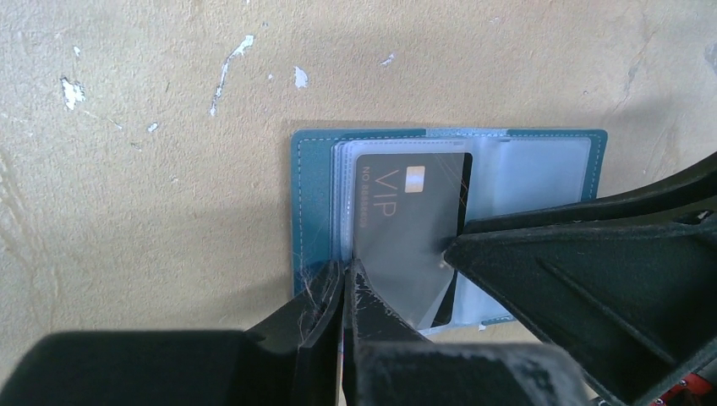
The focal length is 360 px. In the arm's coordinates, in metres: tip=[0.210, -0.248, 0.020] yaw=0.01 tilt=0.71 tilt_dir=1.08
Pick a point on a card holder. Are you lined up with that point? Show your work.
Card holder: pixel (313, 194)
Where the gripper would land if lowered vertically: (336, 258)
Gap right in the picture ~ -0.011 m
Gap up in the picture ~ 0.029 m
Picture right, in the arm's axes = (cos(yaw), sin(yaw)) = (cos(0.01), sin(0.01)) = (1.000, 0.010)
Picture up, in the arm's axes = (-sin(yaw), cos(yaw)) = (-0.010, 1.000)
Move = gap right * picture right + gap up * picture up = -0.011 * (1.000, 0.010) + 0.029 * (-0.010, 1.000) = (-0.011, 0.029) m
Goal = tip + move = (0.210, -0.248) + (-0.011, 0.029) = (0.199, -0.219) m
Length of the move = sqrt((-0.011)**2 + 0.029**2) = 0.031 m
Lined up (within 0.02 m)? 0.031 >= 0.02, so no
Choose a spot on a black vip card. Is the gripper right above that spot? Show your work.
Black vip card: pixel (405, 204)
Where the gripper would land if lowered vertically: (336, 258)
Gap right in the picture ~ 0.029 m
Gap up in the picture ~ 0.024 m
Picture right, in the arm's axes = (cos(yaw), sin(yaw)) = (cos(0.01), sin(0.01)) = (1.000, 0.010)
Picture up, in the arm's axes = (-sin(yaw), cos(yaw)) = (-0.010, 1.000)
Move = gap right * picture right + gap up * picture up = 0.029 * (1.000, 0.010) + 0.024 * (-0.010, 1.000) = (0.029, 0.024) m
Goal = tip + move = (0.210, -0.248) + (0.029, 0.024) = (0.239, -0.224) m
Length of the move = sqrt(0.029**2 + 0.024**2) = 0.038 m
Lined up (within 0.02 m)? 0.038 >= 0.02, so no
